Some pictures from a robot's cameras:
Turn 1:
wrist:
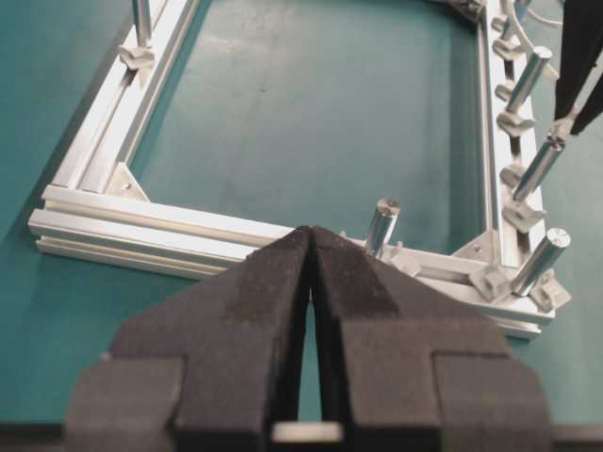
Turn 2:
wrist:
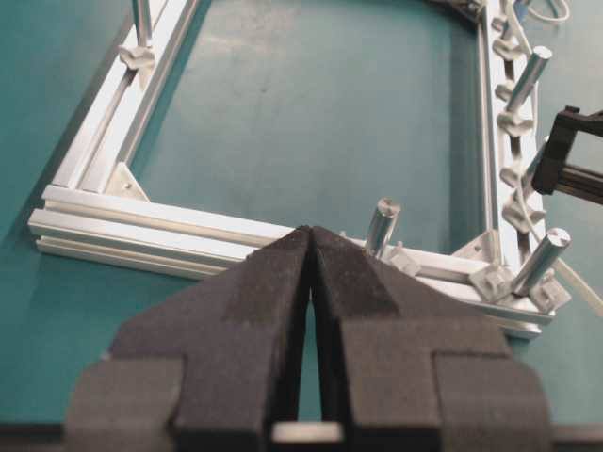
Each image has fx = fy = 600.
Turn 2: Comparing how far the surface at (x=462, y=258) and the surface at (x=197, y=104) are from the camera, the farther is the surface at (x=197, y=104).
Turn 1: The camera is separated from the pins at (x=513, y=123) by 41.4 cm.
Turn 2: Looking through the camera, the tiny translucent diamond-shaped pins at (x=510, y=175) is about 38.8 cm away.
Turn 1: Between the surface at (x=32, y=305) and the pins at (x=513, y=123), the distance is 33.1 cm.
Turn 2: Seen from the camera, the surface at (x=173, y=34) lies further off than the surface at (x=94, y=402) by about 39.1 cm.
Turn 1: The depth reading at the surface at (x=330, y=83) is 47.0 cm.
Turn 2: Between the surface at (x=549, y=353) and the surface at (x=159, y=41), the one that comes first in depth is the surface at (x=549, y=353).
